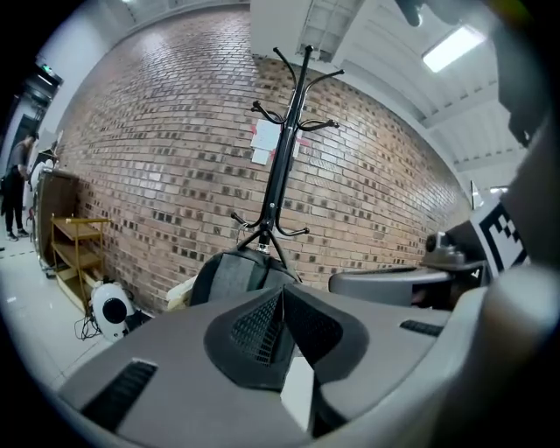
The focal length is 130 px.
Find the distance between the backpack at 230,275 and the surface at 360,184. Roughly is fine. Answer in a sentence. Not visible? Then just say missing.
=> I'd say 98 centimetres.
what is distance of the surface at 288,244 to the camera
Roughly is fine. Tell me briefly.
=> About 78 centimetres.
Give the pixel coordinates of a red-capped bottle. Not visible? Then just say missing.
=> missing
